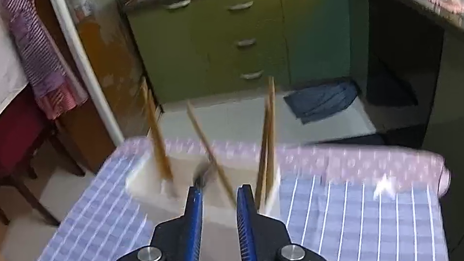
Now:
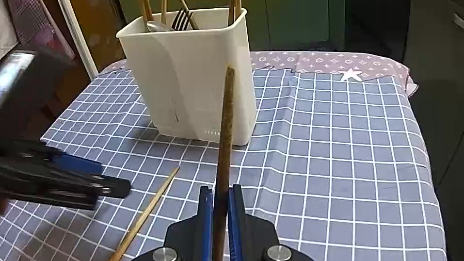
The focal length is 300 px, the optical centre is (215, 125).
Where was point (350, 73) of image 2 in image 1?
[383, 182]
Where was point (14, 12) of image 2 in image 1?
[23, 53]
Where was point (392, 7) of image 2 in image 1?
[421, 55]
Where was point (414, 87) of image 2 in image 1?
[447, 178]
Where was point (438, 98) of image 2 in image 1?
out of view
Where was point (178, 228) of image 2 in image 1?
on the gripper
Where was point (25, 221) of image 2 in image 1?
out of view
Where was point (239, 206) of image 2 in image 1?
on the gripper
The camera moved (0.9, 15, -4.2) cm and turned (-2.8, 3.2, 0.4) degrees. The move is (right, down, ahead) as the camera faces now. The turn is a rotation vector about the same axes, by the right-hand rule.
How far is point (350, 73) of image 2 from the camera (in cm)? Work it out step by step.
Same point in image 1: (383, 182)
Lens distortion: too large to triangulate
Depth by eye ≈ 45.0 cm
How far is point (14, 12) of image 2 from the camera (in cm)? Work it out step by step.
Same point in image 1: (23, 53)
Lens distortion: too large to triangulate
Depth by eye ≈ 105.7 cm
